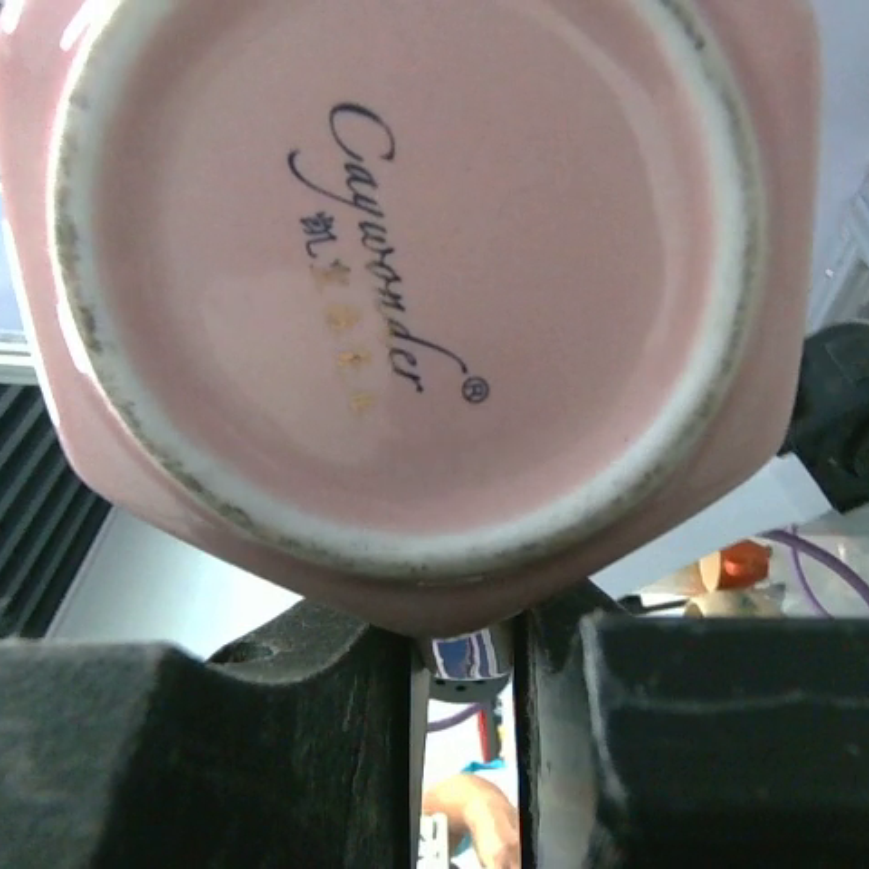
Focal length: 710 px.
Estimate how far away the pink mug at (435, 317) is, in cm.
6.9
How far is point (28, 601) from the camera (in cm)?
285.4
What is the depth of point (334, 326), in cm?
6.5
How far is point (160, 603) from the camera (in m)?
2.964
